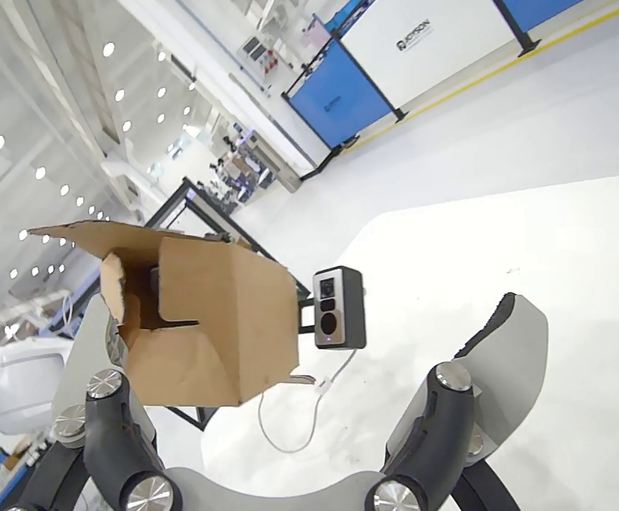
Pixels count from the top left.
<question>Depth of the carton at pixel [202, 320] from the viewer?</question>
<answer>about 0.16 meters</answer>
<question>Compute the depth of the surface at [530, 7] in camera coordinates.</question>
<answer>about 2.37 meters</answer>
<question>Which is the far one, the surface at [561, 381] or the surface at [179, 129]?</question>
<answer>the surface at [179, 129]</answer>
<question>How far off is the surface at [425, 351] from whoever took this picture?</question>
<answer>about 0.38 meters</answer>
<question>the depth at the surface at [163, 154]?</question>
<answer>about 5.45 meters</answer>
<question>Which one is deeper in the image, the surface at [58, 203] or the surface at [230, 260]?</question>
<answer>the surface at [58, 203]</answer>
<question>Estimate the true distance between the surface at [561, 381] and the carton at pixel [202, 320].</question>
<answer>about 0.28 meters</answer>
